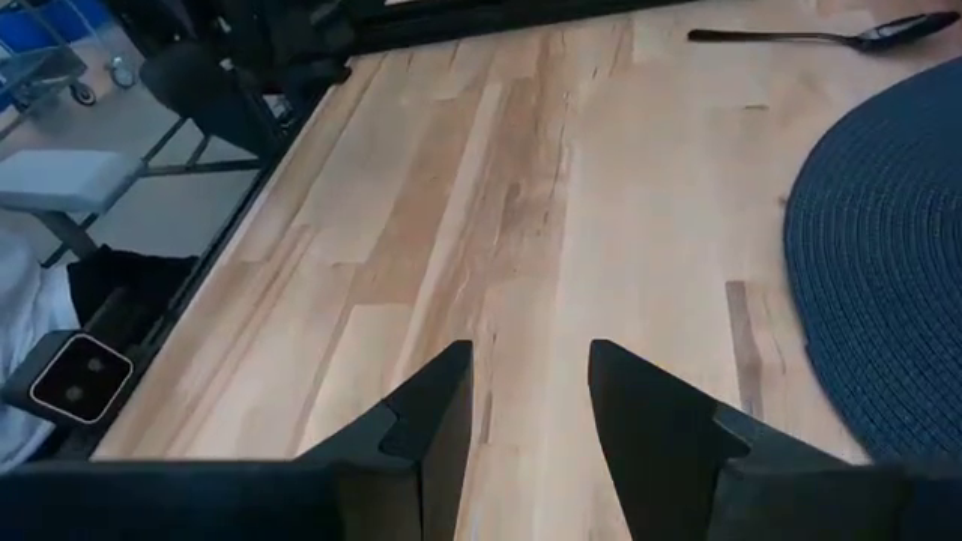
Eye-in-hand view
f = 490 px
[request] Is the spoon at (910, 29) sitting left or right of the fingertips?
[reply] right
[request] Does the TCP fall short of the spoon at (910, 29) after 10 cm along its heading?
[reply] yes
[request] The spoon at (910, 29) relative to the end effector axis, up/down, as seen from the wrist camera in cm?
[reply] up: 10 cm
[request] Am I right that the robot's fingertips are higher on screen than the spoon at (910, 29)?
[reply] no
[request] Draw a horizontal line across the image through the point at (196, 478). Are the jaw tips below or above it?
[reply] above
